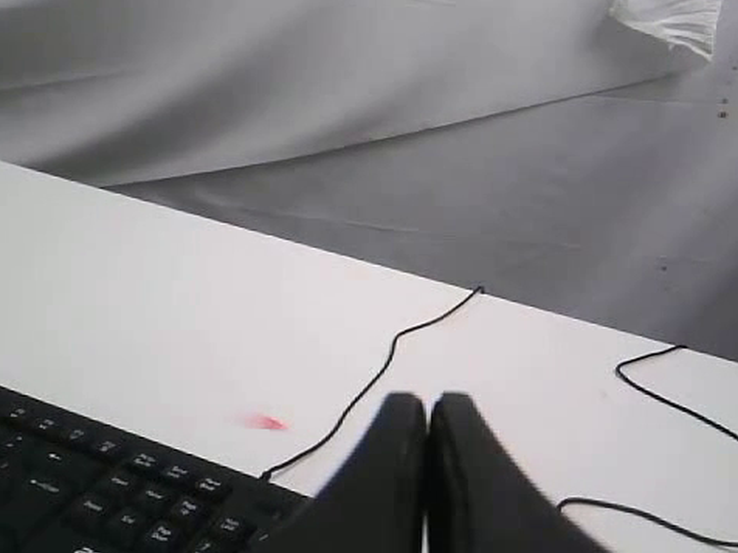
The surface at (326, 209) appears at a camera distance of one hundred twenty-six centimetres.
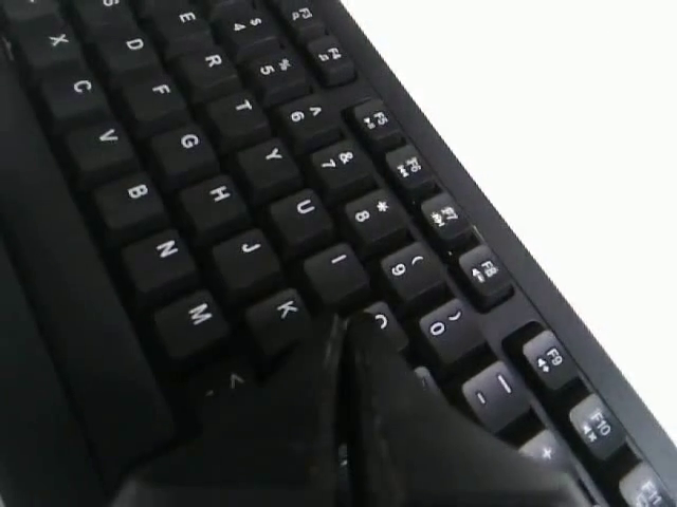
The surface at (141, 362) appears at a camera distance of twelve centimetres.
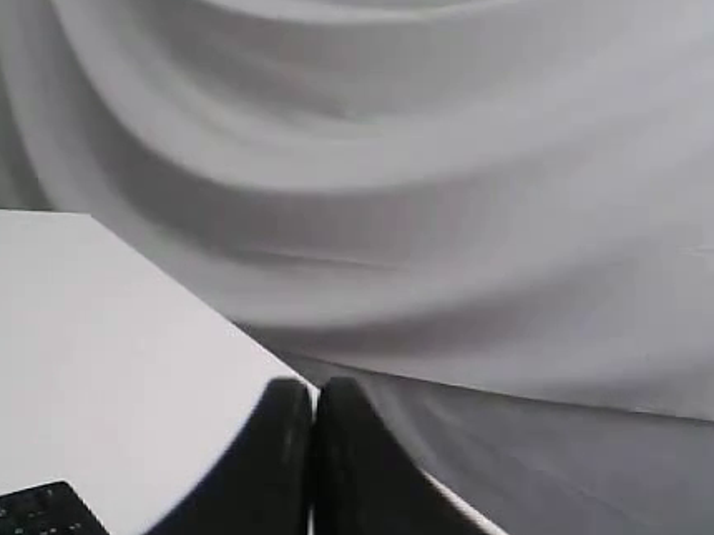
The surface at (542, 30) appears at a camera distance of one hundred fifteen centimetres.
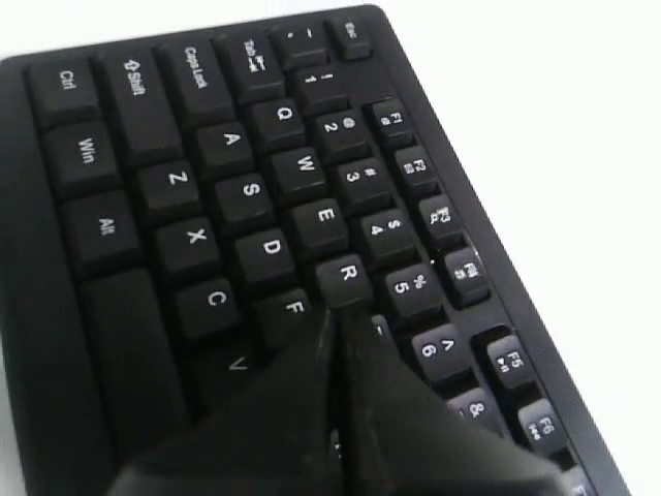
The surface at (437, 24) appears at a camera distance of twenty-two centimetres.
